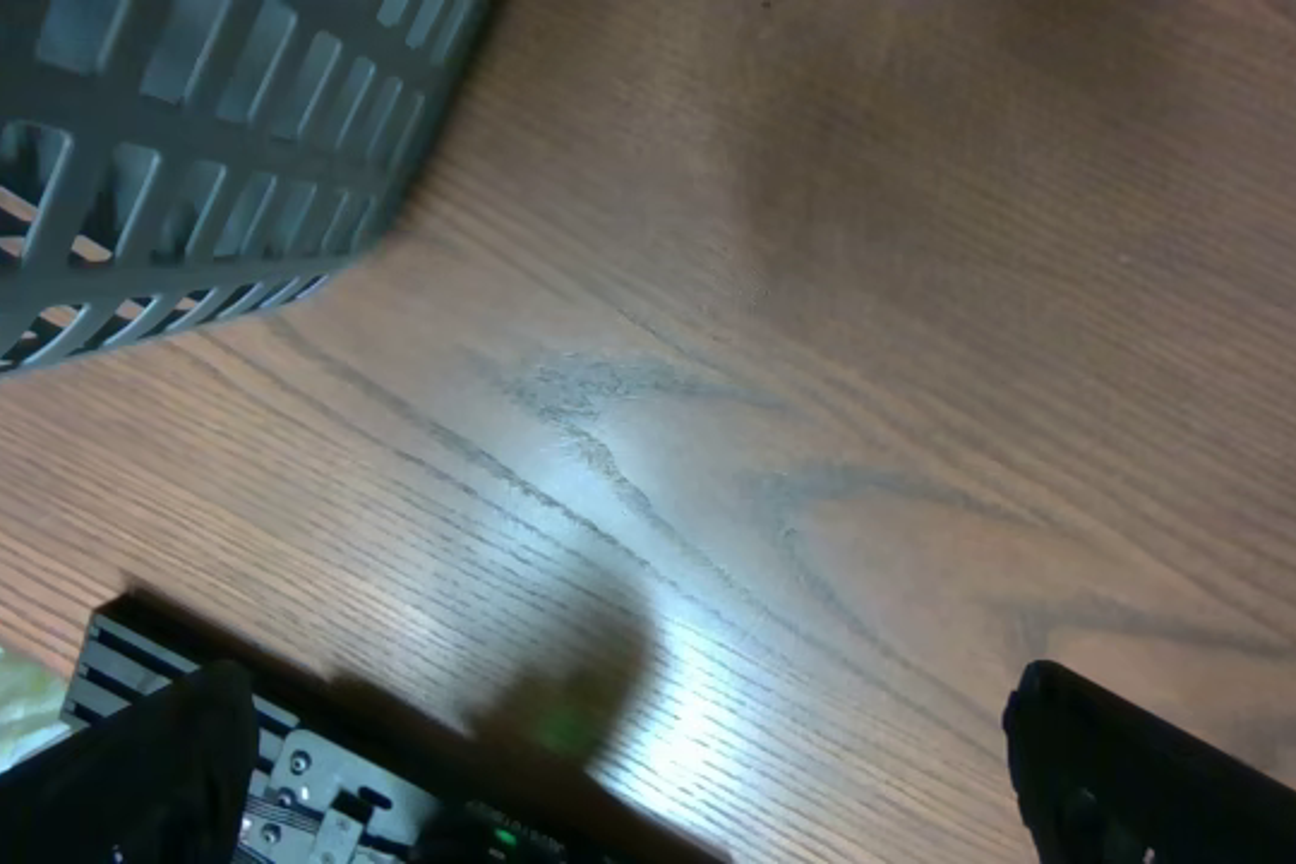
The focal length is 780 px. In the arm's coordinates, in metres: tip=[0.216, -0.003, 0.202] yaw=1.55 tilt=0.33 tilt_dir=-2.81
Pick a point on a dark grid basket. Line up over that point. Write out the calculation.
Dark grid basket: pixel (133, 159)
Where the gripper would land: (682, 436)
Error right in the picture ~ -0.103 m
Error up in the picture ~ 0.077 m
Picture right, in the arm's axes = (cos(yaw), sin(yaw)) = (cos(1.55), sin(1.55)) = (0.021, 1.000)
Picture up, in the arm's axes = (-sin(yaw), cos(yaw)) = (-1.000, 0.021)
Move = error right * picture right + error up * picture up = -0.103 * (0.021, 1.000) + 0.077 * (-1.000, 0.021) = (-0.079, -0.101) m
New position = tip + move = (0.216, -0.003) + (-0.079, -0.101) = (0.137, -0.104) m
Distance to move = sqrt((-0.079)**2 + (-0.101)**2) = 0.128 m
Already lined up (within 0.02 m)? 0.128 >= 0.02, so no
